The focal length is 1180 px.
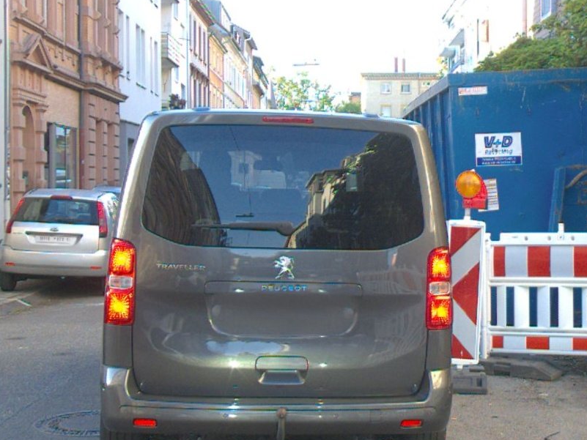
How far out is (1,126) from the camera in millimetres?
25532

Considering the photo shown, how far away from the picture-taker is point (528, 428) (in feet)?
25.1

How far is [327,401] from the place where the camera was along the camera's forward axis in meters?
5.85

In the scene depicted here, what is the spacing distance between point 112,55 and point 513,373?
95.2 ft

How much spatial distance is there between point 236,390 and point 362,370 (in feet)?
2.02

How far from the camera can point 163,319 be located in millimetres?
5839

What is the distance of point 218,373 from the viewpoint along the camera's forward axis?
19.1ft

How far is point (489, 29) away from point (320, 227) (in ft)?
215

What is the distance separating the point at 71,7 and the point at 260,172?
27.8 meters

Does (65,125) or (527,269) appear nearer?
(527,269)

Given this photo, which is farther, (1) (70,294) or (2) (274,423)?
(1) (70,294)

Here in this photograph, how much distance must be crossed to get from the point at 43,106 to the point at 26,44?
1.74 meters

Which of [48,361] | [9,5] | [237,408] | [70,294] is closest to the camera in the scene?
[237,408]

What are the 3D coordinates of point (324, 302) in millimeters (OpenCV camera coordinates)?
(154, 390, 5889)

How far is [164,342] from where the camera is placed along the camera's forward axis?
584 cm

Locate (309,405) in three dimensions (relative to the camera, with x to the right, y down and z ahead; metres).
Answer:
(0.08, 0.86, 5.80)

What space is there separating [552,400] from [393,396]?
3.58 metres

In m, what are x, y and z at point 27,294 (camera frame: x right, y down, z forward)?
(-3.77, 1.01, 17.37)

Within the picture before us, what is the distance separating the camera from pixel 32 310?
1597 cm

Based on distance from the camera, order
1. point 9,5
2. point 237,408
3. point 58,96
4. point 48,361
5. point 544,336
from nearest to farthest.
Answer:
1. point 237,408
2. point 544,336
3. point 48,361
4. point 9,5
5. point 58,96

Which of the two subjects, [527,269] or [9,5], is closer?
[527,269]

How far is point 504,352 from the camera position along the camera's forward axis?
9.52 meters

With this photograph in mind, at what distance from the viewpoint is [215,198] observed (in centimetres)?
590
